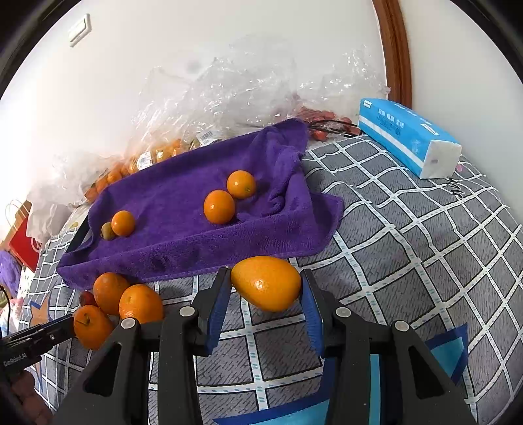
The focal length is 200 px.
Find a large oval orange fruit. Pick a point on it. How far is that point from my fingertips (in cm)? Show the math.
Where the fingertips would meet: at (267, 278), depth ≈ 12.9 cm
Large oval orange fruit: at (267, 282), depth ≈ 10.0 cm
Forward = object depth − fingertip depth = 10.0 − 12.9 = -2.9 cm
Right of the fingertips ≈ 0.0 cm
Down from the fingertips ≈ -0.6 cm
Straight-line distance = √(forward² + right² + down²) = √((-2.9)² + 0.0² + (-0.6)²) = 3.0 cm
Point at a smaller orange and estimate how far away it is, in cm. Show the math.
Location: (218, 204)
Edges: (203, 207), (235, 207)
Size in pixels = 235 − 203 = 32 px
Physical size ≈ 3.1 cm
Depth = focal length × physical size / size in pixels = 200 × 3.1 / 32 = 19.4 cm
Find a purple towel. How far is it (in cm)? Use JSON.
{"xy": [286, 220], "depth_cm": 14.3}
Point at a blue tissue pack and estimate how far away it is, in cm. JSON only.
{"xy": [425, 148], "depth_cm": 15.7}
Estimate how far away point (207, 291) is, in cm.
9.1
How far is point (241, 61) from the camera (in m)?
0.229
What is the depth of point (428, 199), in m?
0.155
